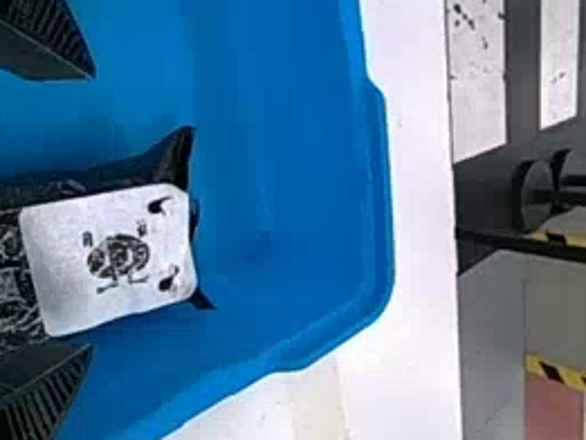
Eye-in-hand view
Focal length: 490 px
Along the viewing direction, how far away is the lone packet at pixel column 113, row 254, in millimeters? A rough figure will do. Answer: 191
Compute the depth of the spot at column 371, row 113 in camera coordinates. (in millimeters) A rough figure will do. Answer: 243
How far from the spot at column 187, row 254 is the lone packet at pixel column 113, row 254, in millimeters? A rough figure will do. Answer: 35
Please determine how far apart the spot at column 351, row 162 and the spot at column 486, row 261 are. (in millimeters) A rough figure will do. Answer: 2010
How far into the scene is the spot at column 378, row 227, counting from the camera, in millimeters? A rough figure will do. Answer: 257
What's the distance between the spot at column 378, row 227 and the spot at column 371, row 113, in millimeters? A rough figure will do. Answer: 59
